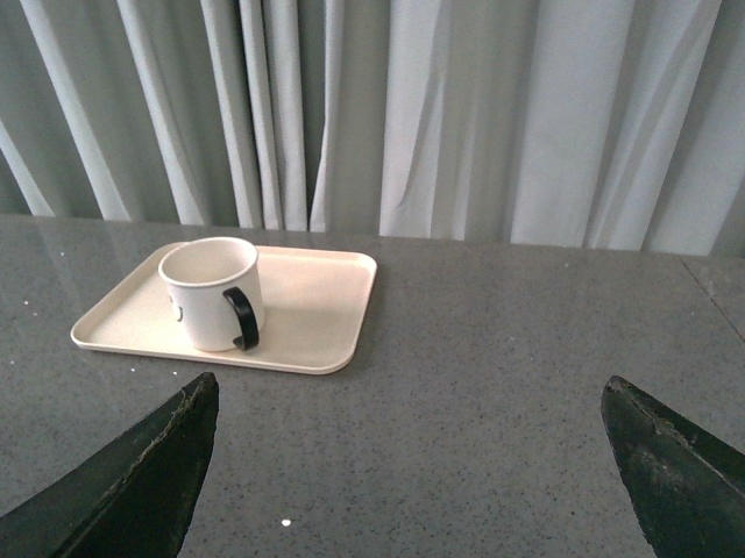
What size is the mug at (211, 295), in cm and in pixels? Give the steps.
Real size ≈ 12.1 cm
Opposite edges: (205, 239), (217, 350)
Size in the image = sqrt((217 - 205)^2 + (350 - 239)^2) = 112 px
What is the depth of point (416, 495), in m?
0.339
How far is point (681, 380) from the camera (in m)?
0.437
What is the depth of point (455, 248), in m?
0.676
